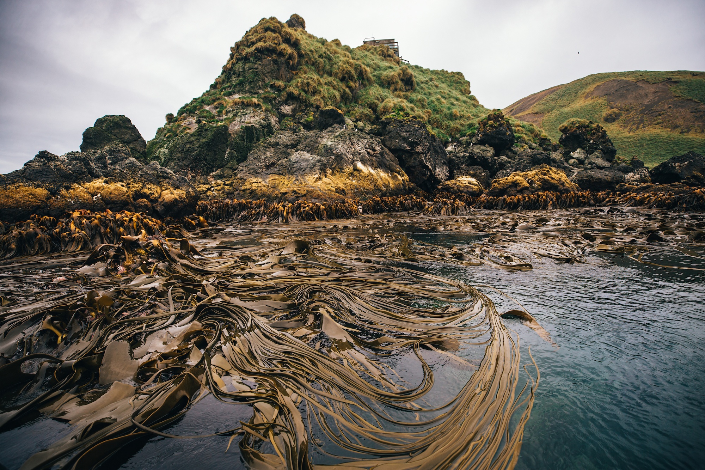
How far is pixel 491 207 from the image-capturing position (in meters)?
10.4

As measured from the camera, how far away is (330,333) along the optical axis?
1.54m

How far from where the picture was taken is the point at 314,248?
3838 mm

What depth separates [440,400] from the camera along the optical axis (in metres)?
1.04

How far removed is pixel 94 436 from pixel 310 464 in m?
0.66

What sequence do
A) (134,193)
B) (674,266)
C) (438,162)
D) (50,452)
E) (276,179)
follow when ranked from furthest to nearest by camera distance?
(438,162), (276,179), (134,193), (674,266), (50,452)

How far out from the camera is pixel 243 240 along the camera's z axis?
15.6 feet

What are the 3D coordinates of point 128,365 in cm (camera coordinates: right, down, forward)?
(-98, 57, 121)

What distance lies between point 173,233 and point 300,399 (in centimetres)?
461

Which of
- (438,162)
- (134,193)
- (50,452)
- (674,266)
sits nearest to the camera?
(50,452)

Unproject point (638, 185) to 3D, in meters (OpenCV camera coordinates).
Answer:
(11.17, -1.93, 10.79)

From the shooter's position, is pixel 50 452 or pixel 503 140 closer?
pixel 50 452

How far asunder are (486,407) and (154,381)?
1.31 meters

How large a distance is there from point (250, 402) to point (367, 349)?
0.61m

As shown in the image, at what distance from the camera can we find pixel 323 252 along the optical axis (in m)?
3.61

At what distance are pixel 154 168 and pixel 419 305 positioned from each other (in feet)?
26.0

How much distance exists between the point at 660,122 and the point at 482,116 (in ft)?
88.8

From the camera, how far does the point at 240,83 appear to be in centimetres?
1588

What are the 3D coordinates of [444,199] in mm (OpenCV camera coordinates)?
(3426, -1328, 10305)

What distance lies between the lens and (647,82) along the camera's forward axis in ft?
129

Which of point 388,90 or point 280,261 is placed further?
point 388,90

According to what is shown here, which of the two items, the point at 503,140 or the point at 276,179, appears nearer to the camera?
the point at 276,179

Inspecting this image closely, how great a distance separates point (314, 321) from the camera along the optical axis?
172 centimetres
